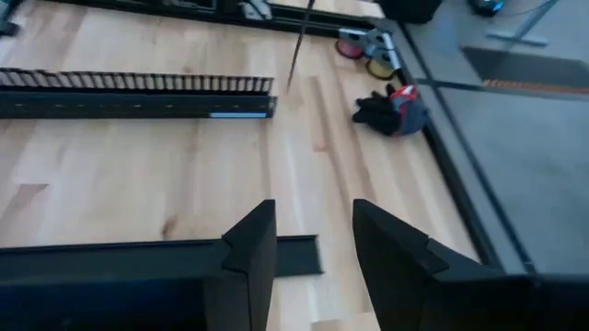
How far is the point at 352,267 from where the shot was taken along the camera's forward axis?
1.293ft

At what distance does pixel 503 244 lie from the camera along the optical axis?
4.745 feet

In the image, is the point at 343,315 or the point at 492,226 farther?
the point at 492,226

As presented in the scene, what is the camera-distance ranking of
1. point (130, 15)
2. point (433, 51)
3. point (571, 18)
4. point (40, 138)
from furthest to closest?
point (571, 18)
point (433, 51)
point (130, 15)
point (40, 138)

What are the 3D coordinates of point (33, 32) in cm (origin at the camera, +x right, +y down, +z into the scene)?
(-43.3, -22.1, 49.5)

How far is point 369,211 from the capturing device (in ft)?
0.310

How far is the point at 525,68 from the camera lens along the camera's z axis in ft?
8.386

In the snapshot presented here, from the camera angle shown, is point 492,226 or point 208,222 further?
point 492,226

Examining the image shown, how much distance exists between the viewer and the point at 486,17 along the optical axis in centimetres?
299.3

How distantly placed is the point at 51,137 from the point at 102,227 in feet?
0.519

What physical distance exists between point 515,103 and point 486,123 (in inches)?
17.64

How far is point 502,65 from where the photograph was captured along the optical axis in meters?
2.503

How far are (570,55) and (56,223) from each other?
3.989 meters

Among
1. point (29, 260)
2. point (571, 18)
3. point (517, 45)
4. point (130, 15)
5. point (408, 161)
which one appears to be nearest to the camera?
point (29, 260)

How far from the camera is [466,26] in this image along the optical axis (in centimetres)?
278.0

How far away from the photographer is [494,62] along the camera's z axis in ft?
8.267

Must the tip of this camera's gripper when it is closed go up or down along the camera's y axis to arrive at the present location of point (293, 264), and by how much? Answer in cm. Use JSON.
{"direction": "down", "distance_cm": 10.6}

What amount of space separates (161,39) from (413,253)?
0.612 meters

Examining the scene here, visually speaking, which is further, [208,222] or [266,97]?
[266,97]

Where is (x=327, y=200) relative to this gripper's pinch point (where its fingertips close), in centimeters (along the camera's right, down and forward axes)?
(3.9, 3.3, 33.2)

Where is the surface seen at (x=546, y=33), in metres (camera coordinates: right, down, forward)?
(2.575, -1.345, 3.025)

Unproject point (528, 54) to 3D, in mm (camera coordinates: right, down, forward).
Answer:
(2155, -1015, 2716)

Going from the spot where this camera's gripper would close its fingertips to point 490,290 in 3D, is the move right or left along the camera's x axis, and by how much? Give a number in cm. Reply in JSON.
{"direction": "right", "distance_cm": 2.0}

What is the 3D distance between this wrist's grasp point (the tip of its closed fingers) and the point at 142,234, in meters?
0.322

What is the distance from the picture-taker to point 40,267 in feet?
1.039

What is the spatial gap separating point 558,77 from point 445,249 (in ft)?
11.267

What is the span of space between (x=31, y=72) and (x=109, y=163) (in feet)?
0.545
